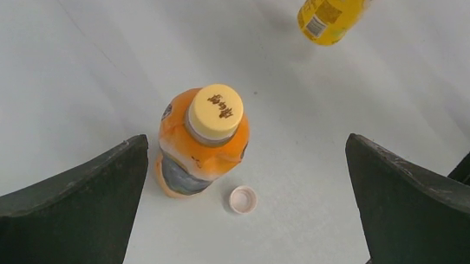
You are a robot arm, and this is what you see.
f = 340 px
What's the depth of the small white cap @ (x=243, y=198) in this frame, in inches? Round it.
around 15 inches
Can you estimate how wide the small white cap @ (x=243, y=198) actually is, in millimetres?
around 32 millimetres
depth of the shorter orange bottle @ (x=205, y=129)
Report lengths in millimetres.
around 191 millimetres
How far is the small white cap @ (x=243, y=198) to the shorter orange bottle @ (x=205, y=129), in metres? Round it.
around 0.22 metres
